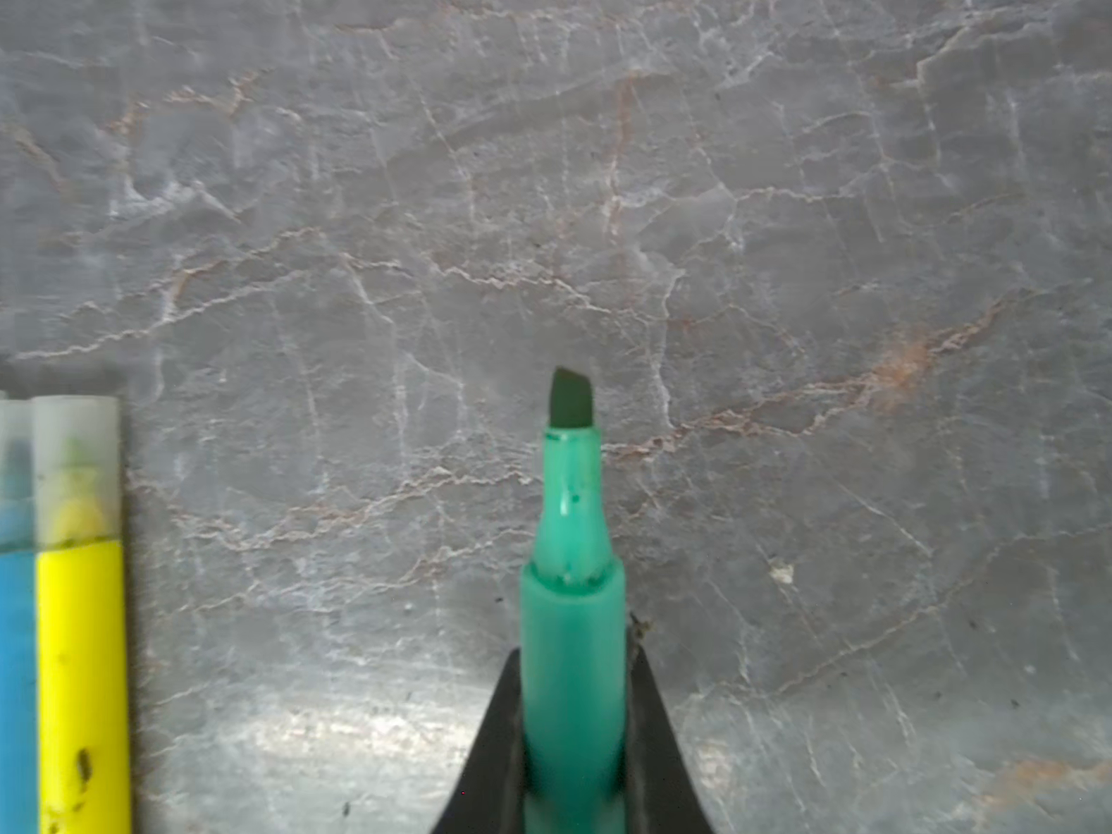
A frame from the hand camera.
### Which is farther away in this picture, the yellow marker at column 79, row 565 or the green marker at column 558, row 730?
The yellow marker.

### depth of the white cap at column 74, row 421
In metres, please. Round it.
0.12 m.

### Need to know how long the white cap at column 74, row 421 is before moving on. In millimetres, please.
35 mm.

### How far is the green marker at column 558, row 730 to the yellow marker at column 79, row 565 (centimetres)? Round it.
13 cm.

